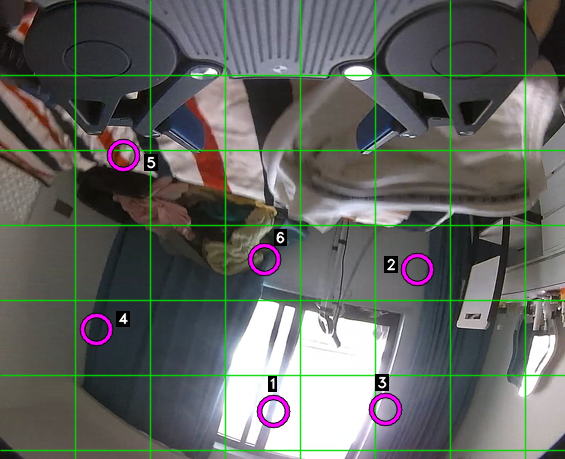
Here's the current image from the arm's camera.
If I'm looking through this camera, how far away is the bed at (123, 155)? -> 0.80m
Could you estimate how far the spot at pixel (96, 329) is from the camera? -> 1.76m
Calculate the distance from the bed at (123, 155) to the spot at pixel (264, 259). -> 1.16m
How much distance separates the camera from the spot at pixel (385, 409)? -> 1.44m
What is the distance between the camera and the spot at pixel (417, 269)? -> 1.74m
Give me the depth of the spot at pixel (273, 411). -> 1.62m
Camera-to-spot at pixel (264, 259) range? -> 1.74m
